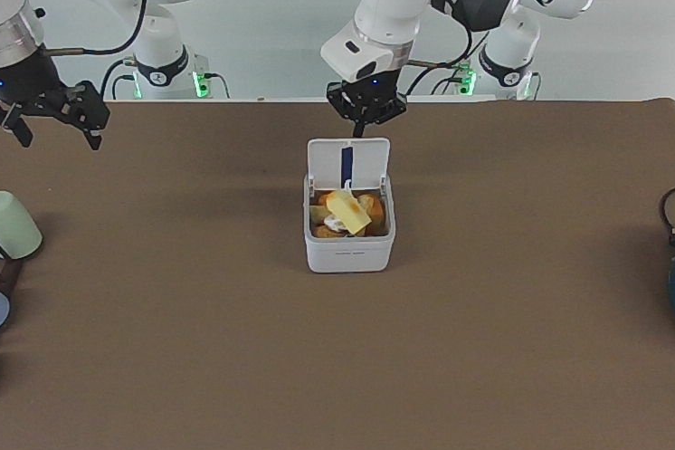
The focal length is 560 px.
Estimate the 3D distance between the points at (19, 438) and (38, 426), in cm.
2.8
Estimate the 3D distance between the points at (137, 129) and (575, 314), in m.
0.933
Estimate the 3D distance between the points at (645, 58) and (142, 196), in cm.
182.7
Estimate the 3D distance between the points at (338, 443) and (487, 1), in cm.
64.6
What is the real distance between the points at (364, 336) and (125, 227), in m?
0.491
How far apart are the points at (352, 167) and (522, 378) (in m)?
0.441
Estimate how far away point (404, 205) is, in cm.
108.8
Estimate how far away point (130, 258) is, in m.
1.003
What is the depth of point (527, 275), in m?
0.996
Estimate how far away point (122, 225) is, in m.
1.044
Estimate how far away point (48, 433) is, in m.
0.826
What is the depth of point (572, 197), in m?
1.099
